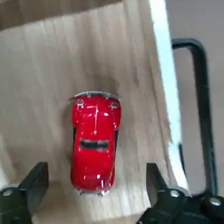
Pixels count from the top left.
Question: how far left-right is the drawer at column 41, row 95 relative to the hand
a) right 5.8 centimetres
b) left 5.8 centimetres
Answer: b

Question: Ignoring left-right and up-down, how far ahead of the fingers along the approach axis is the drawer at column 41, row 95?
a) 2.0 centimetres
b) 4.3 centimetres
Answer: b

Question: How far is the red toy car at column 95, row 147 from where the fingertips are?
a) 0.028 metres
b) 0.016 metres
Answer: b

